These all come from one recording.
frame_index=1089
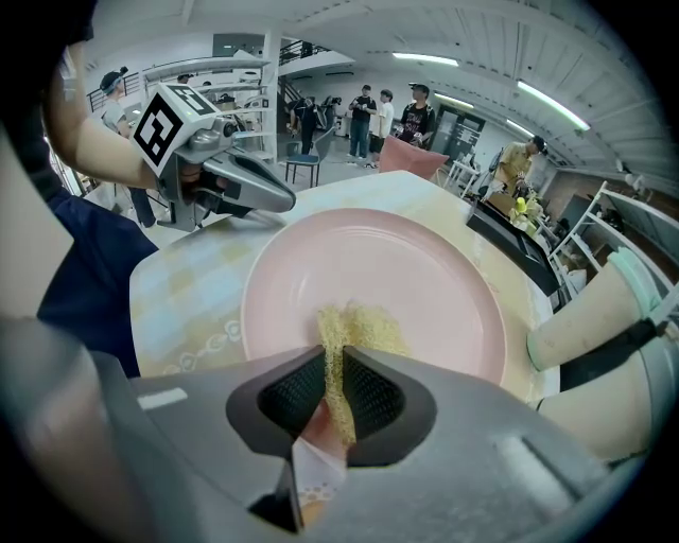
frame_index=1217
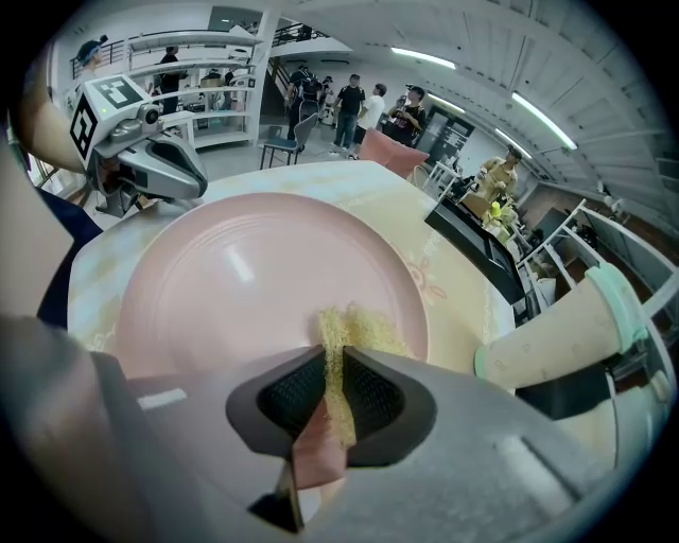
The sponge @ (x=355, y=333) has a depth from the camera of 4.6in.
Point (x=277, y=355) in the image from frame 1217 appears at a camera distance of 4.3in.
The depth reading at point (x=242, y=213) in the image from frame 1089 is 8.2in.
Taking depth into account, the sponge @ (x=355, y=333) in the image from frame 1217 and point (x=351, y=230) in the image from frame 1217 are 4.7in apart.
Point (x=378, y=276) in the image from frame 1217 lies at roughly 6.8in from the camera.
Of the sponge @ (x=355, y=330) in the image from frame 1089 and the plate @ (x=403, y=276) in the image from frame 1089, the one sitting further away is the plate.
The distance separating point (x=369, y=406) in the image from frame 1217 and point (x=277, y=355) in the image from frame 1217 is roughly 3.0in.
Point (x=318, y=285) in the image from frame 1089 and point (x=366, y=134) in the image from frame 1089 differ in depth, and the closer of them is point (x=318, y=285) in the image from frame 1089.
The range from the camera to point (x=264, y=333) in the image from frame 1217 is 4.6in.
